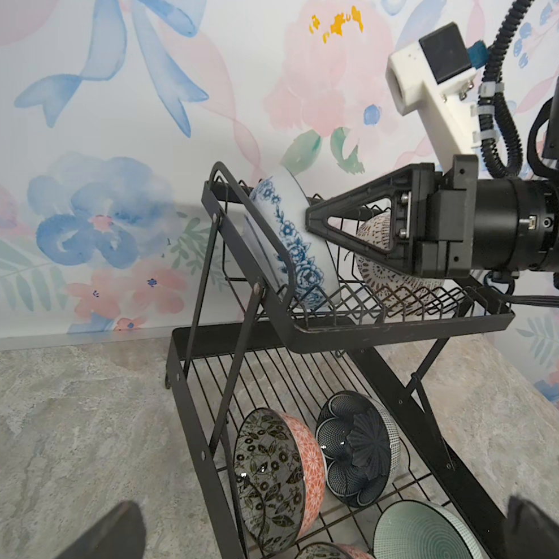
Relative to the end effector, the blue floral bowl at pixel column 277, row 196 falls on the left.
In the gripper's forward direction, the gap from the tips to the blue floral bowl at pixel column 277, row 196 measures 22 centimeters.
